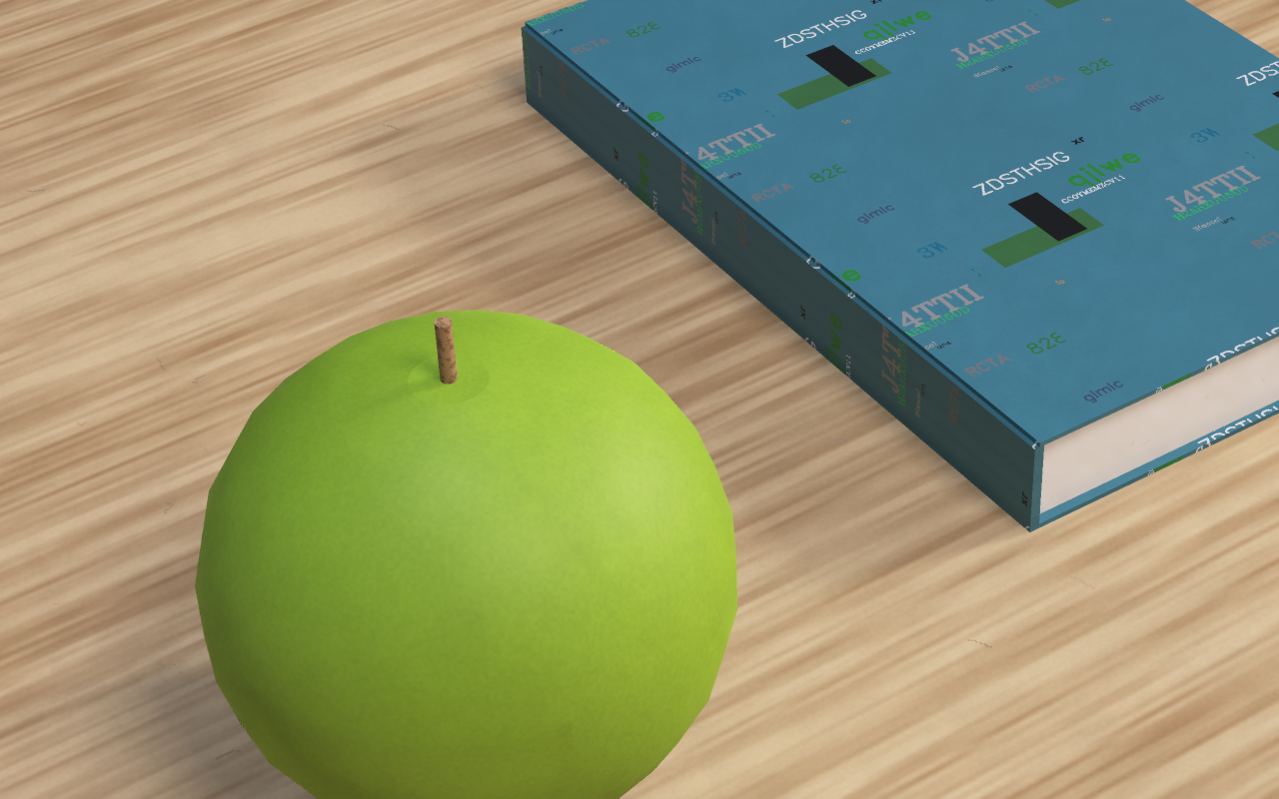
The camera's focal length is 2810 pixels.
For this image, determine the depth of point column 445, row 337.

about 15.6 inches

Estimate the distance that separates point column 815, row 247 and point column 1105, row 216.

about 2.2 inches

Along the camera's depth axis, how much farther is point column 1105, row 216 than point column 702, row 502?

about 4.5 inches

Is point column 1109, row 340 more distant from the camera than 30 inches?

no

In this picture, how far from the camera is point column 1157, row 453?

about 19.6 inches

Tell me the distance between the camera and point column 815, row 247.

about 20.5 inches

